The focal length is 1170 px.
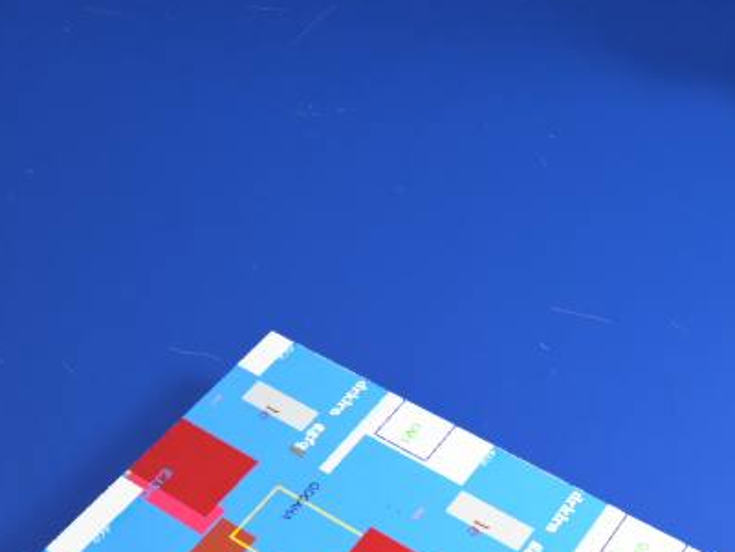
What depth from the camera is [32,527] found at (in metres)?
0.572

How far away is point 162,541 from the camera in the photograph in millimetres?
486

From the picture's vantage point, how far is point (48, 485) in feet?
1.930

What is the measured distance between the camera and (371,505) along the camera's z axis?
1.579 feet

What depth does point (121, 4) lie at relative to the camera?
88.3 centimetres

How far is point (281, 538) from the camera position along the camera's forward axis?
478mm
